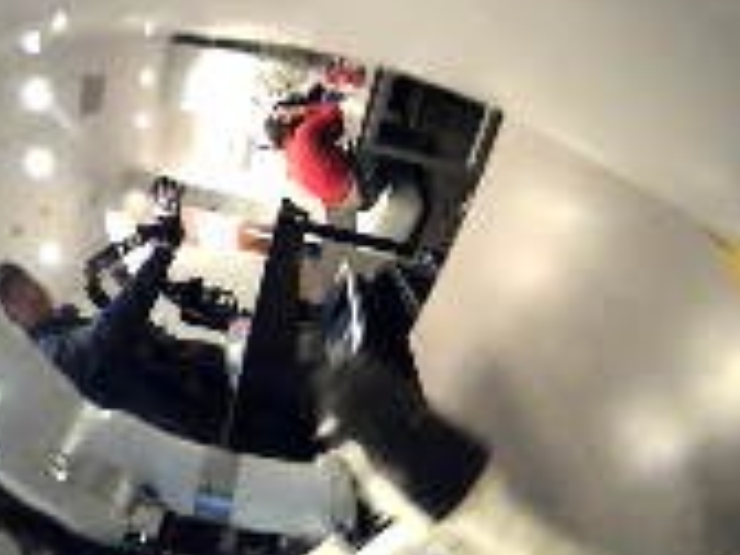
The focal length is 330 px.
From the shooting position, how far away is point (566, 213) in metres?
0.230

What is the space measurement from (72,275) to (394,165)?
5155 millimetres

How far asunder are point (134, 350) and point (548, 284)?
101.7 centimetres

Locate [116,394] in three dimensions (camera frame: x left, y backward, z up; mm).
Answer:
(649, -739, -354)

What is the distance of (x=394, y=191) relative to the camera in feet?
6.427

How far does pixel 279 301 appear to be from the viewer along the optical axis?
2.600 feet

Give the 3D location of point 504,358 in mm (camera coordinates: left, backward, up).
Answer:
(-109, -272, -69)

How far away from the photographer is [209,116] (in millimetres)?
5043

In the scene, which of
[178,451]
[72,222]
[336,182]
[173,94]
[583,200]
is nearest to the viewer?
[583,200]

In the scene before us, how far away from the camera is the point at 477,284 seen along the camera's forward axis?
329 mm

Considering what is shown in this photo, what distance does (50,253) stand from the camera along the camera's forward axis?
11.068ft

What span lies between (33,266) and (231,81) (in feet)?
14.489

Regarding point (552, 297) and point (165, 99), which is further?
point (165, 99)

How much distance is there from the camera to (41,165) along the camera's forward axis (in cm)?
274.3

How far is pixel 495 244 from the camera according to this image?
312 millimetres

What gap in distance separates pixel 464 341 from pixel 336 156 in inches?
64.32

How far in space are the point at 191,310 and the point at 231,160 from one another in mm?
5184

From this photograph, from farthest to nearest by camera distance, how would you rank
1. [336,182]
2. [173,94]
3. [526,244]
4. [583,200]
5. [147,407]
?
[173,94] > [336,182] > [147,407] > [526,244] > [583,200]

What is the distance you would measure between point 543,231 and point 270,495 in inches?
15.65

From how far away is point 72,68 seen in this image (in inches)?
101.90

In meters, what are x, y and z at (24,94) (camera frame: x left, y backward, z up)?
(3.802, -2.045, 1.772)

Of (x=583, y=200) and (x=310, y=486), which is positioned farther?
(x=310, y=486)

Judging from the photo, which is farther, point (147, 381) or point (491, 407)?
point (147, 381)
